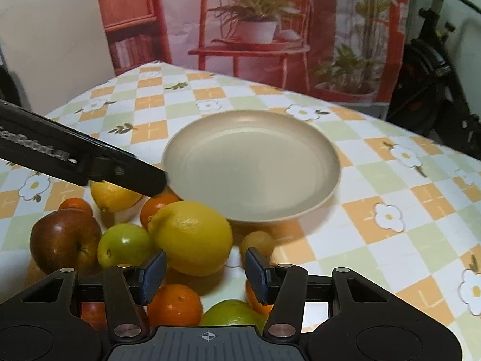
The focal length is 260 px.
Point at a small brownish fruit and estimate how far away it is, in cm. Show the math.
Location: (257, 241)
Endpoints: (240, 248), (275, 243)
Size in the image = sqrt((275 - 240)^2 + (248 - 243)^2) = 35 px
Actual size: about 2.9 cm
Distance from the camera = focal length * actual size / size in the image = 260 * 2.9 / 35 = 21.5 cm
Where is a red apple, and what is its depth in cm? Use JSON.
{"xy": [65, 240], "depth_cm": 18.1}
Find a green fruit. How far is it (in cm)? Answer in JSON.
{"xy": [233, 313], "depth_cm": 14.5}
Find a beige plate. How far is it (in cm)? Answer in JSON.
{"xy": [252, 164], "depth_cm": 29.8}
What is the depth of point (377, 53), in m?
0.839
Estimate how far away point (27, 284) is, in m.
0.205
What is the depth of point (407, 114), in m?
0.987
